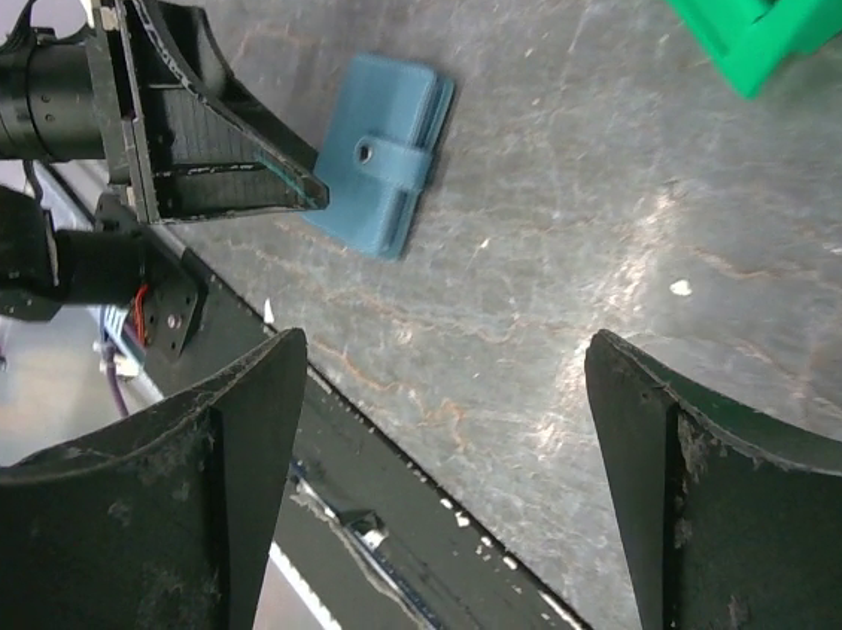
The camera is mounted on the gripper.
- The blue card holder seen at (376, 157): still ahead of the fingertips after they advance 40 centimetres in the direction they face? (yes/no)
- no
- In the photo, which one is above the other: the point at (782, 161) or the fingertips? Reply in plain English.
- The point at (782, 161) appears above the fingertips in the photo.
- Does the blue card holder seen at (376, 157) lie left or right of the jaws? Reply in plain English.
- Aligning the TCP with the blue card holder seen at (376, 157) requires a shift to the left.
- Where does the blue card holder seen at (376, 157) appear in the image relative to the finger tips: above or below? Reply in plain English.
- In the image, the blue card holder seen at (376, 157) is above the finger tips.
